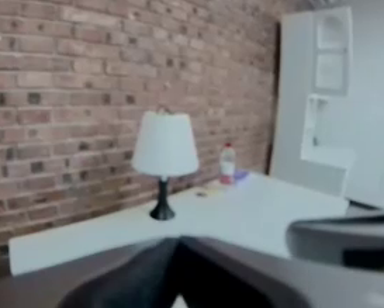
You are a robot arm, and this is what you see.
The depth of the surface at 281,107 is 163.5 cm.
The surface at 190,97 and the surface at 239,44 are 56.2 cm apart.
The surface at 151,49 lies at roughly 81.8 cm from the camera.
The distance from the camera to the surface at 239,44 is 124.4 cm.
